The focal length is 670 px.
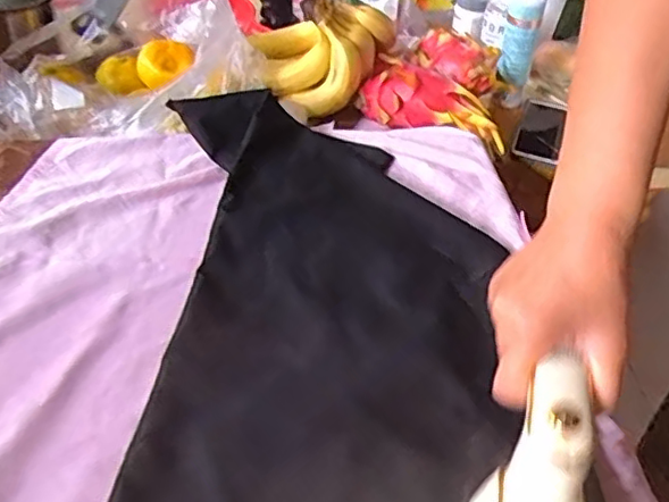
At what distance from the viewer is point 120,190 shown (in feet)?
2.215

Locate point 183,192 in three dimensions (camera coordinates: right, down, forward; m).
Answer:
(-0.144, -0.059, 0.678)

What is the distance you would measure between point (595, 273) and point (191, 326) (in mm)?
305

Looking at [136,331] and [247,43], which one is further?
[247,43]

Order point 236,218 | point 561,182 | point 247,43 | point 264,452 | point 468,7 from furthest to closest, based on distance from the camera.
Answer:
point 468,7 → point 247,43 → point 236,218 → point 264,452 → point 561,182

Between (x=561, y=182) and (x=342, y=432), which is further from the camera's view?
(x=342, y=432)

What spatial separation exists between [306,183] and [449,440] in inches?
11.69

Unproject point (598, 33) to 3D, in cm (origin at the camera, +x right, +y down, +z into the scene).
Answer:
(15.9, -13.1, 38.1)

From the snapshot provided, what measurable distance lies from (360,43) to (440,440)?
52.6 centimetres

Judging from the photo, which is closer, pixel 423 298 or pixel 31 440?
pixel 31 440

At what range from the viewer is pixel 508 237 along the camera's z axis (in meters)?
0.643

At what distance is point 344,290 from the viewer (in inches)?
22.81

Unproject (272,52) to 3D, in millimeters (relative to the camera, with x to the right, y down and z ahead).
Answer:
(-81, -263, 886)

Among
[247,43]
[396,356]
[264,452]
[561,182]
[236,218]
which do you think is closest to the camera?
[561,182]

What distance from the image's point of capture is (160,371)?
1.678ft

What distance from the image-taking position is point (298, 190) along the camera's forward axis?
25.97 inches

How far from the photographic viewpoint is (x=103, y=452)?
18.54 inches

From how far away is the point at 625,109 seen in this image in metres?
0.374

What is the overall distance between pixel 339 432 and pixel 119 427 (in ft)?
0.475

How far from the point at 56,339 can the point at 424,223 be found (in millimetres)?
320

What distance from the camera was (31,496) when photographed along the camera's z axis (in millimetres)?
451

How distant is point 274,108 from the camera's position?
2.367 feet

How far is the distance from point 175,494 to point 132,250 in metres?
0.244
